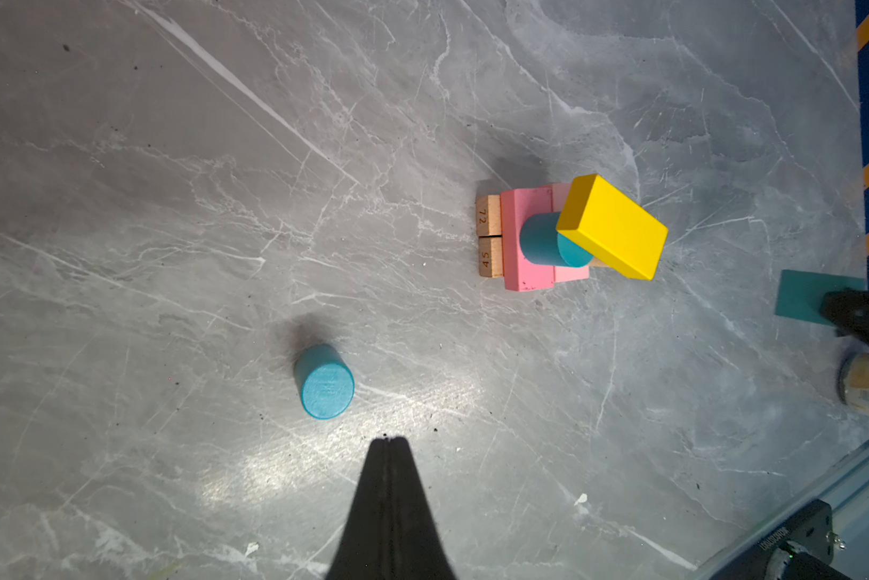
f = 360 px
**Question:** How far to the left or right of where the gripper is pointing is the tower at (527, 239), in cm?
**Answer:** 8.6 centimeters to the right

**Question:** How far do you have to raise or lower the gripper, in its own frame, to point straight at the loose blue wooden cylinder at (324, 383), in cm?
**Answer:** 5.1 centimeters down

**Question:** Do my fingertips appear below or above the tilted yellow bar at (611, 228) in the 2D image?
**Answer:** below

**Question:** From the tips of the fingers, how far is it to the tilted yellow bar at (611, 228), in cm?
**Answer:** 16.1 centimeters

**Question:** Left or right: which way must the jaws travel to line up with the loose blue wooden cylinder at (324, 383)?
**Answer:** left

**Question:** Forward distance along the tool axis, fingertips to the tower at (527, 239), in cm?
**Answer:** 13.5 centimeters

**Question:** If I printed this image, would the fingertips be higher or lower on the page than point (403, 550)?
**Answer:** higher

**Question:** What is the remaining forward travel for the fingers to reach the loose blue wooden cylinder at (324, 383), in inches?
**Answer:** 3.0 inches

